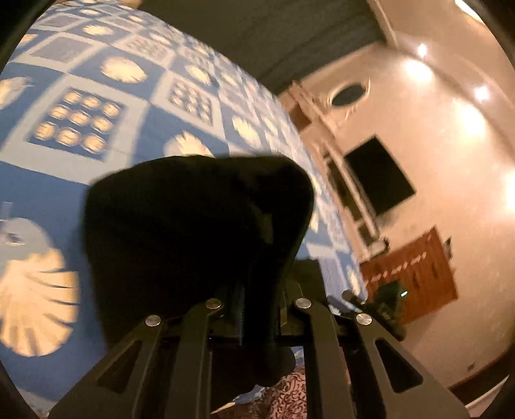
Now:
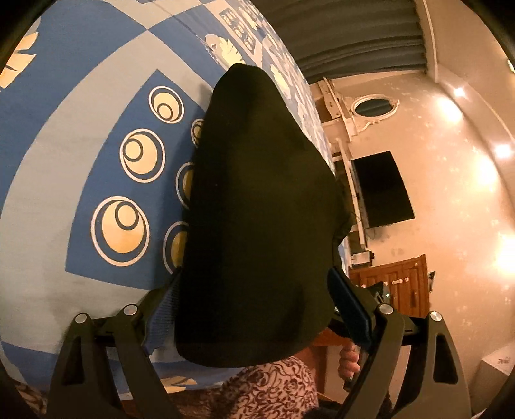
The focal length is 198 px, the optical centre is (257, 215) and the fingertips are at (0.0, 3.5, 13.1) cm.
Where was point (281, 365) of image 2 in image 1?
[298, 374]
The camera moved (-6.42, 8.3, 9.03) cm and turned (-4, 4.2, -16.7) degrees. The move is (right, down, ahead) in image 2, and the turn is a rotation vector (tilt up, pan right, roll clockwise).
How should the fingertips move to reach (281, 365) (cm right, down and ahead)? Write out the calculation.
Match in image 1: (298, 374)
Lens distortion: too large to triangulate
Depth ≈ 21.0 cm
Right of the camera ≈ 3.3 cm
Down from the camera ≈ 20.5 cm
From the fingertips = (right, down, depth) − fingertips = (3.3, 20.5, 21.0) − (0.0, 3.5, 13.1) = (3.3, 17.0, 7.9) cm
Would the fingertips close on that exact spot? no
